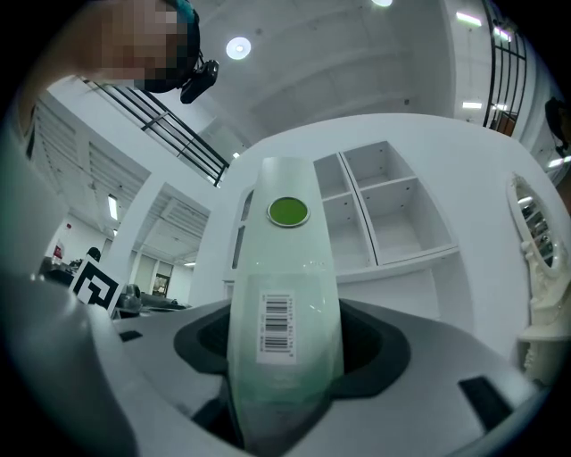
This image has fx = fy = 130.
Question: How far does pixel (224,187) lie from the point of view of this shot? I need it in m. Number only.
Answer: 2.01

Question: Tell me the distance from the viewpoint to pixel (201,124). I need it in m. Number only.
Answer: 2.45

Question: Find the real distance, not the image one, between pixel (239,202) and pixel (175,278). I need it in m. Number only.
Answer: 4.59

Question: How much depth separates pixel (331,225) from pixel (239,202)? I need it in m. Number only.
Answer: 0.16

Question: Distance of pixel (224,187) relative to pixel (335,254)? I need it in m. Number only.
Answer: 2.02

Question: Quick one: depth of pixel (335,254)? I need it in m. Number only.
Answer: 0.66

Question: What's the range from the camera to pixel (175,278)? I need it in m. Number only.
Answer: 3.49

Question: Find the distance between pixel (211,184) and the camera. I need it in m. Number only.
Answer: 1.97

